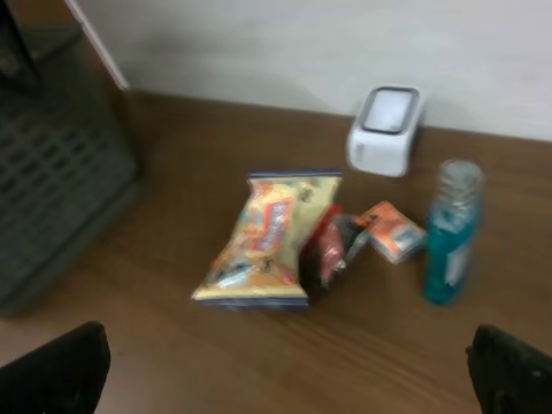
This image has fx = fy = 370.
Looking at the spot at (215, 119) and the spot at (98, 360), the camera sits closer to the spot at (98, 360).
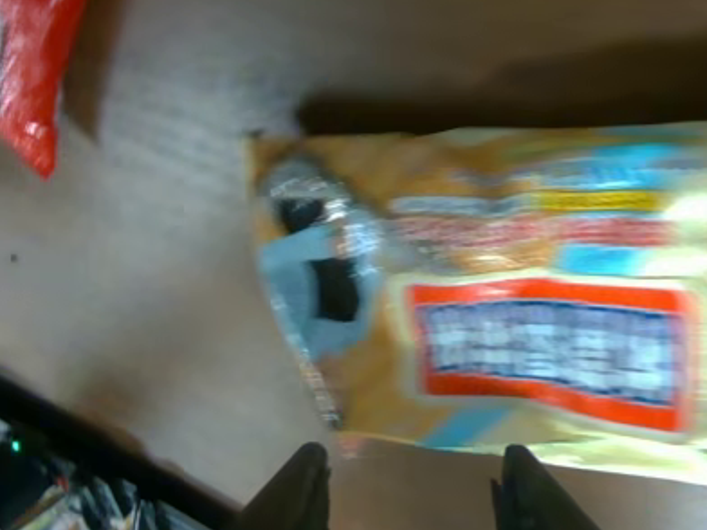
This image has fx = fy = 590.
Looking at the spot at (327, 4) and the spot at (65, 444), the camera sits closer to the spot at (327, 4).
